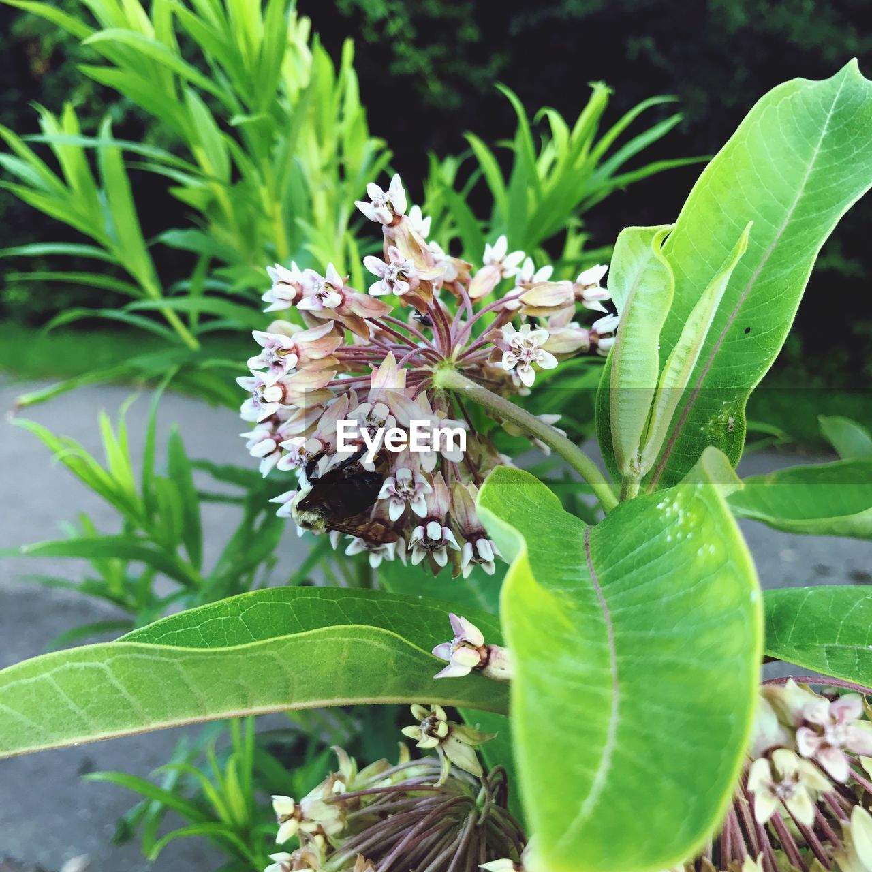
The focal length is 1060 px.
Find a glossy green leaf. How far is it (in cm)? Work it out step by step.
Position in the image: (637, 336)
Edge pixels: (626, 475), (645, 227)
Span in the image = sqrt((645 - 626)^2 + (475 - 227)^2) = 249 px
Physical span ≈ 4.9 cm
Distance = focal length * physical span / span in the image = 1060 * 4.9 / 249 = 20.9 cm
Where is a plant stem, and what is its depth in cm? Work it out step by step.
Position in the image: (531, 429)
Edge pixels: (441, 368), (616, 499)
Span in the image = sqrt((616 - 441)^2 + (499 - 368)^2) = 219 px
Physical span ≈ 4.5 cm
Distance = focal length * physical span / span in the image = 1060 * 4.5 / 219 = 21.8 cm
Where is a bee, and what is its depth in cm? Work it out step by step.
Position in the image: (341, 501)
Edge pixels: (302, 485), (397, 534)
Span in the image = sqrt((397 - 302)^2 + (534 - 485)^2) = 107 px
Physical span ≈ 2.2 cm
Distance = focal length * physical span / span in the image = 1060 * 2.2 / 107 = 21.8 cm
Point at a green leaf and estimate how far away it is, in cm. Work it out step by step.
Position in the image: (687, 353)
Edge pixels: (642, 473), (748, 224)
Span in the image = sqrt((748 - 642)^2 + (473 - 224)^2) = 271 px
Physical span ≈ 5.3 cm
Distance = focal length * physical span / span in the image = 1060 * 5.3 / 271 = 20.7 cm
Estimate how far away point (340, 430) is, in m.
0.21
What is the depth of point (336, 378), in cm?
22.7
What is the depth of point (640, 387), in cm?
21.1
